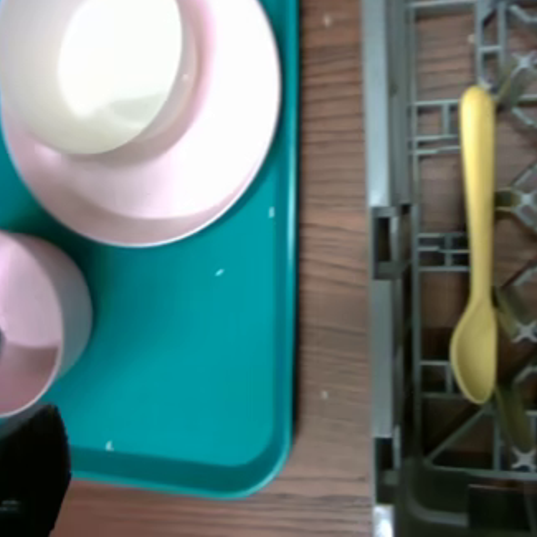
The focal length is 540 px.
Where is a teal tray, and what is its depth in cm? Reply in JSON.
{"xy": [172, 397], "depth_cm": 35.2}
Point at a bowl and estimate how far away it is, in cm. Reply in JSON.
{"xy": [91, 40], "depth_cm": 34.1}
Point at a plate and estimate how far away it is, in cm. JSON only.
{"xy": [136, 197], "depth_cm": 34.3}
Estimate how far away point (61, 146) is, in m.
0.322
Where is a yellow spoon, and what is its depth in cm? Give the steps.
Pixel: (475, 341)
Endpoints: (473, 88), (473, 402)
Apparent size = 402 − 88 = 314 px
Physical size ≈ 15.0 cm
Distance = focal length × physical size / apparent size = 540 × 15.0 / 314 = 25.8 cm
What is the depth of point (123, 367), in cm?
35.9
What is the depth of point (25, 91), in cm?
32.7
